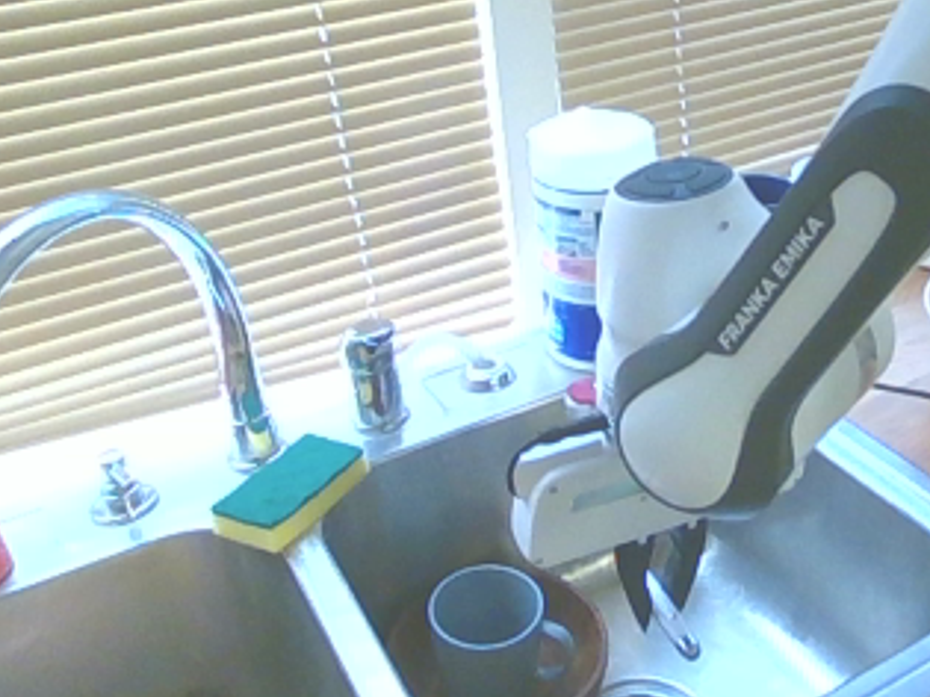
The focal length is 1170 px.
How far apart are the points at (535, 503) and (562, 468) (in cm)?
2.7
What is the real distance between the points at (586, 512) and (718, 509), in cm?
18.5
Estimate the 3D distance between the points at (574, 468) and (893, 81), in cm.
34.4
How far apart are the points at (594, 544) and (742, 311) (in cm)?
28.5
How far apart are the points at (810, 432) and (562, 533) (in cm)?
21.7
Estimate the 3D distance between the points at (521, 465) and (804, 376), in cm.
25.1
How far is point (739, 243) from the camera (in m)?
0.65
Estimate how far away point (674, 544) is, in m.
0.79
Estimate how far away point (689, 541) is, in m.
0.80
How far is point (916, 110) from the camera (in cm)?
47.8
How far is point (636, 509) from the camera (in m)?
0.75
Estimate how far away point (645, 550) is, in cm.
78.2
